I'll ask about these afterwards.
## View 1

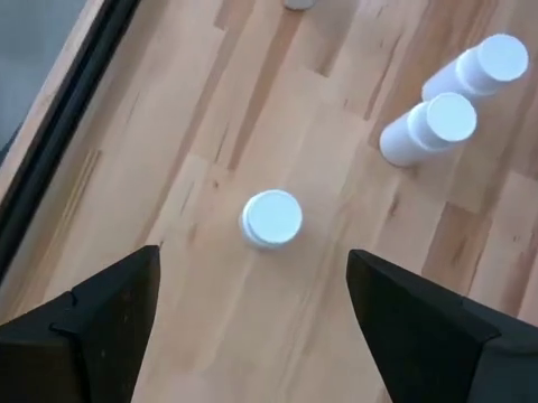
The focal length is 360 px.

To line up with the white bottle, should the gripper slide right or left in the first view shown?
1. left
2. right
2.
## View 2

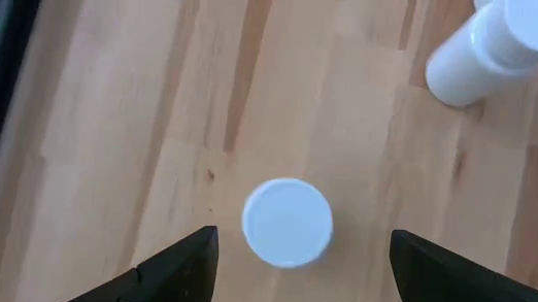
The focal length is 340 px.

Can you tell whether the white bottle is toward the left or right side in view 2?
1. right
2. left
1.
